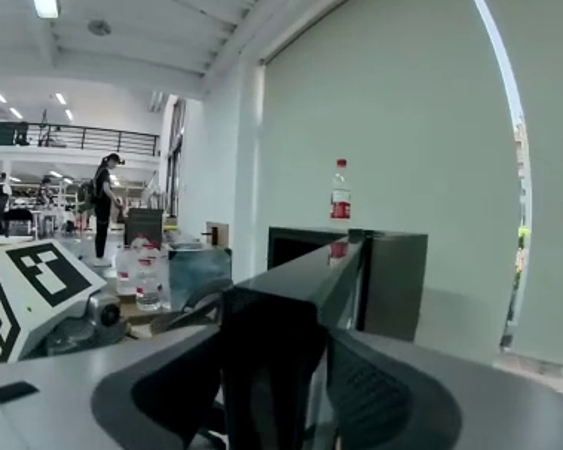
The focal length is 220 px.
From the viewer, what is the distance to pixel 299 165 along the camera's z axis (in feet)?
4.980

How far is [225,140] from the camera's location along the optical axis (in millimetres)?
2055

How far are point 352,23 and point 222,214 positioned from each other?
1839mm

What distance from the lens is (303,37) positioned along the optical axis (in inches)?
56.41

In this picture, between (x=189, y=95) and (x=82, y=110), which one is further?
(x=82, y=110)

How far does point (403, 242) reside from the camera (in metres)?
0.528

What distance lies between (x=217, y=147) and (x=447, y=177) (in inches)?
80.73

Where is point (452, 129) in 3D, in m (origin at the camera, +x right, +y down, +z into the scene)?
(0.709, -0.387, 0.759)

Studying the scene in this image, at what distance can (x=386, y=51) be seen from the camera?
942 millimetres

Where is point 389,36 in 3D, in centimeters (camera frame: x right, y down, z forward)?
(58.6, -99.8, 91.2)

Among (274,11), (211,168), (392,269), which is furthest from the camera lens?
(211,168)

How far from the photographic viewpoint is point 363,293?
0.429m

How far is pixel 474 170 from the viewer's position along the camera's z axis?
2.311 feet

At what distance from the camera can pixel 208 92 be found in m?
2.566

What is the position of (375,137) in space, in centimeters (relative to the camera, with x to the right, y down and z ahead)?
(48.1, -44.6, 105.8)

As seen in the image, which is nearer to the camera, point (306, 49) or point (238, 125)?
point (306, 49)

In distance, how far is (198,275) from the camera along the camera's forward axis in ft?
5.474

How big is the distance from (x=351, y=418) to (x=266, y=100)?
7.048 feet

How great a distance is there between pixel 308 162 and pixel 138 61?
8.327 feet

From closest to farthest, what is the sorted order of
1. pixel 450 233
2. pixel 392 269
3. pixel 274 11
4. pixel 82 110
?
pixel 392 269, pixel 450 233, pixel 274 11, pixel 82 110

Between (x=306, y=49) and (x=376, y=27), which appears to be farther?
(x=306, y=49)

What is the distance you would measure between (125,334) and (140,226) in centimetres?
300.4

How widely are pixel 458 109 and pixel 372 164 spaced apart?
475 millimetres
